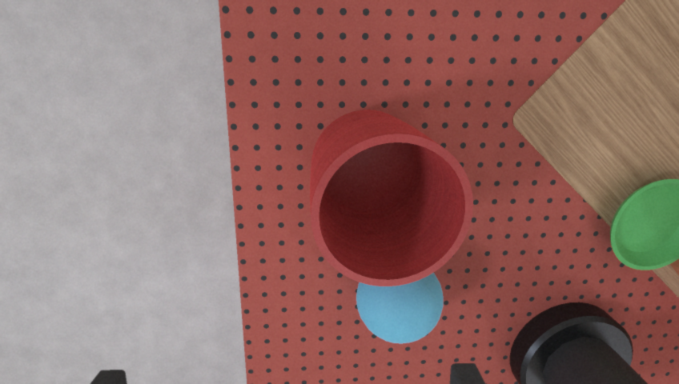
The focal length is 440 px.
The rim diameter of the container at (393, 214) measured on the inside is 6.9cm.
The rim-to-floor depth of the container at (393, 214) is 8.5cm.
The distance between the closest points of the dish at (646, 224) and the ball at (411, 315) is 12.8cm.
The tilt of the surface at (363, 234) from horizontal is 88 degrees.
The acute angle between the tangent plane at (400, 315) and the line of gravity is 73 degrees.
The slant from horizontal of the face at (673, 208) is 0 degrees.
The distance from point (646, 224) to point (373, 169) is 20.6cm.
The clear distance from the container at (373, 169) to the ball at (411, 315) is 2.2cm.
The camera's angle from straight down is 20 degrees.
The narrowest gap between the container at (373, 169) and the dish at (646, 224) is 14.1cm.
